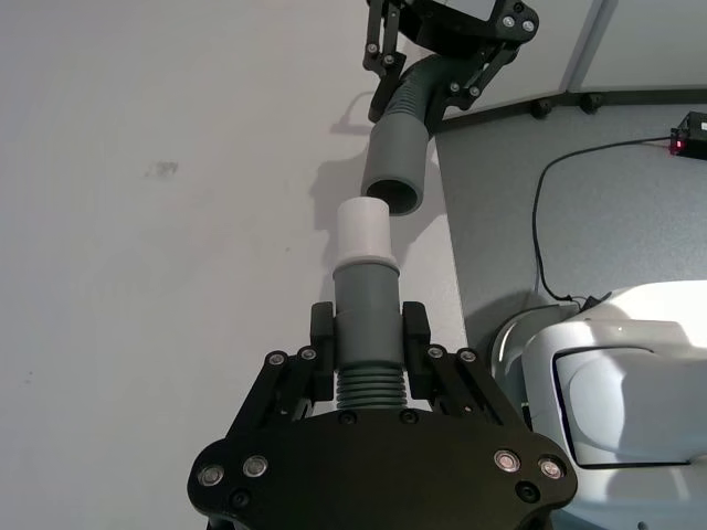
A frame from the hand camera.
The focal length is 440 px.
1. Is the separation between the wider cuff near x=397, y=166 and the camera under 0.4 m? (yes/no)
yes
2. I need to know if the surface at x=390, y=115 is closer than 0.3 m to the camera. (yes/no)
yes
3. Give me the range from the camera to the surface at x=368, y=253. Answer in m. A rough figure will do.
Somewhere near 0.17 m.
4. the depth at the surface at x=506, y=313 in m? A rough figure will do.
Around 1.01 m.
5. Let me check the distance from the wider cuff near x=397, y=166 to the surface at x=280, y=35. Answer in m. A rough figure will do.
I'd say 0.37 m.
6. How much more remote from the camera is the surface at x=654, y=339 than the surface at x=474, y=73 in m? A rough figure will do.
Close to 0.41 m.
